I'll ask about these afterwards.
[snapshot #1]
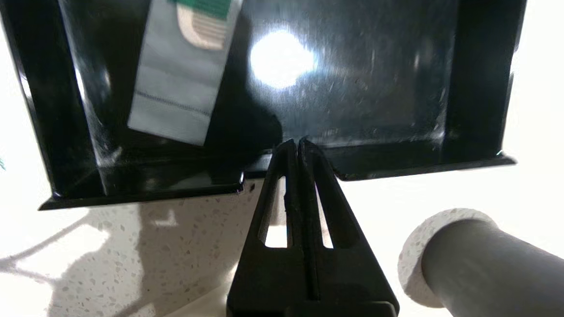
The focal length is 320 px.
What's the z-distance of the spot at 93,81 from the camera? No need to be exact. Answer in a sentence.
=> The range from the camera to the spot at 93,81 is 15 centimeters.
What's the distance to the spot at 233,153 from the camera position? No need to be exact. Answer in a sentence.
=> Judging by eye, the spot at 233,153 is 17 centimeters from the camera.
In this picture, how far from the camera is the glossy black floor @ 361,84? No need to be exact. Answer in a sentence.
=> The camera depth at the glossy black floor @ 361,84 is 17 centimeters.
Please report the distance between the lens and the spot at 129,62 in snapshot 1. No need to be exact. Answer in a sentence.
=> The distance between the camera and the spot at 129,62 in snapshot 1 comes out to 15 centimeters.
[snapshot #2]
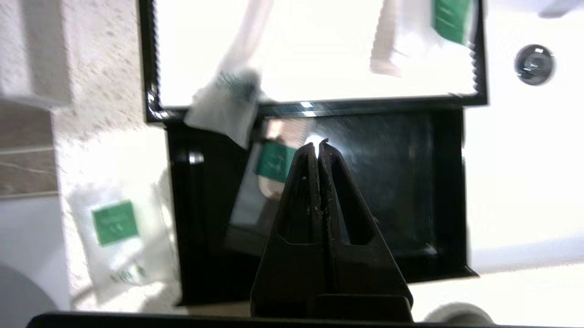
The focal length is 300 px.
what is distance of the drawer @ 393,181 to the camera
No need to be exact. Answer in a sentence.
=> The estimated depth of the drawer @ 393,181 from the camera is 24 centimeters.
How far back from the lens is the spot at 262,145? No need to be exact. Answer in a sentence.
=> The photo places the spot at 262,145 at a depth of 23 centimeters.
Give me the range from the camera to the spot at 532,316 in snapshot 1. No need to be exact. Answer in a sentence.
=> Relative to the camera, the spot at 532,316 in snapshot 1 sits at a depth of 14 centimeters.
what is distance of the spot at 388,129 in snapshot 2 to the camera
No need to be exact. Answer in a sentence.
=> The spot at 388,129 in snapshot 2 sits 24 centimeters from the camera.
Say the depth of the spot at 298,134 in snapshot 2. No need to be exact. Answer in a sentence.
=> The spot at 298,134 in snapshot 2 has a depth from the camera of 23 centimeters.
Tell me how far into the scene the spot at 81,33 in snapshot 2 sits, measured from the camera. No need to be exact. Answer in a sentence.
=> The spot at 81,33 in snapshot 2 has a depth from the camera of 24 centimeters.
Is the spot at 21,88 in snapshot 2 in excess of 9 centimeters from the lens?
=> yes
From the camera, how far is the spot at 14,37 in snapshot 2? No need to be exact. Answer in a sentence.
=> Judging by eye, the spot at 14,37 in snapshot 2 is 20 centimeters from the camera.
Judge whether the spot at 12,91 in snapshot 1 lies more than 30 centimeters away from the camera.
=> no
